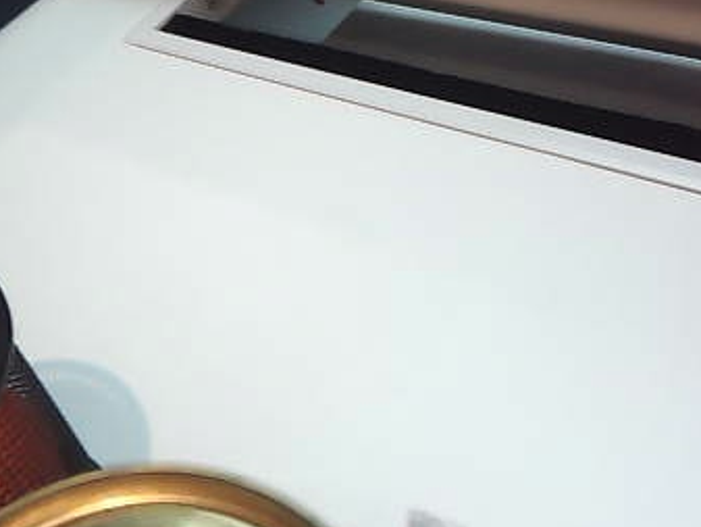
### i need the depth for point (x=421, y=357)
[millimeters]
It's about 324 mm away.

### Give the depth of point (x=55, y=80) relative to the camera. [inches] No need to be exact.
Around 19 in.

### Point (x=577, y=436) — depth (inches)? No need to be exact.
12 in.

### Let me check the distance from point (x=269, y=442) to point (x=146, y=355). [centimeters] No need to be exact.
Around 6 cm, point to point.

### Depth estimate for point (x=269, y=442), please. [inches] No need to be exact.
Approximately 12 in.

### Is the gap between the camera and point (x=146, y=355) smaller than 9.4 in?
no

